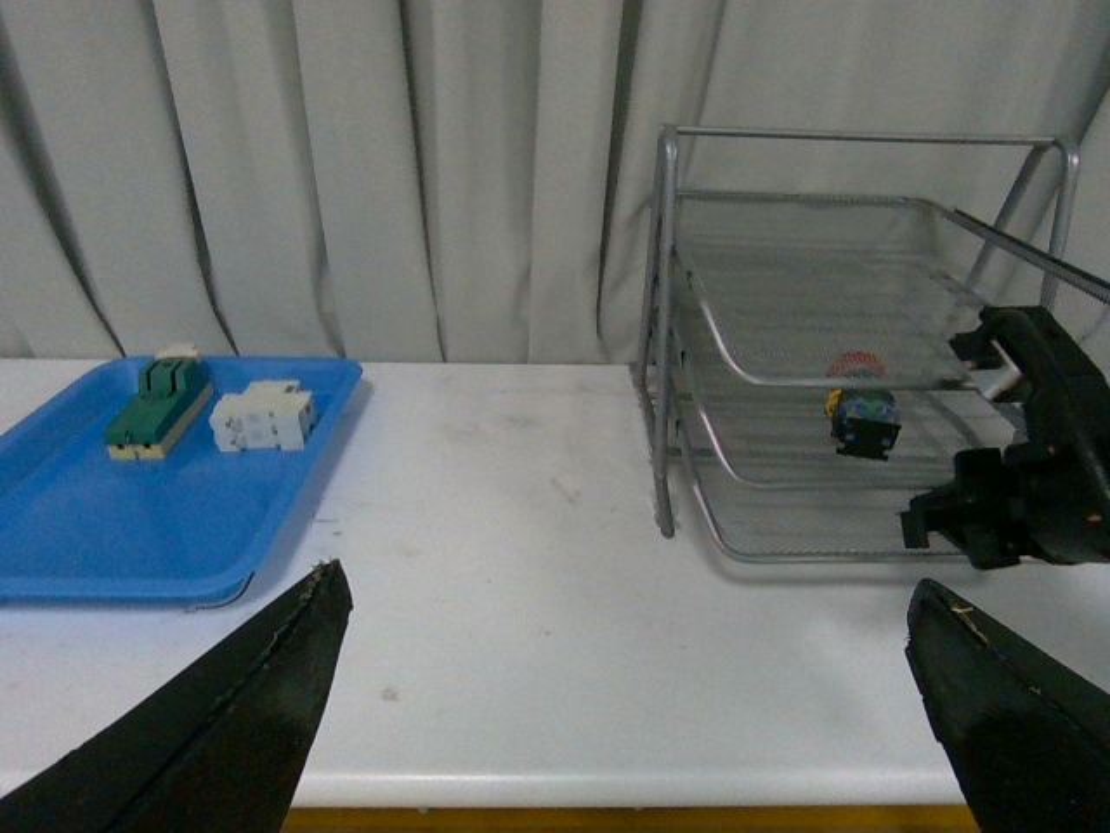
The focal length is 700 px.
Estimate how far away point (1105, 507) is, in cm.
26.1
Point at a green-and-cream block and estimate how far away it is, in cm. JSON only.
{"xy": [156, 403], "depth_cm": 60.9}
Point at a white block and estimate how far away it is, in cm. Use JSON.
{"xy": [261, 419], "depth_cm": 58.5}
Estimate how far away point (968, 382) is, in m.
0.37
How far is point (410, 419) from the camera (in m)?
0.65
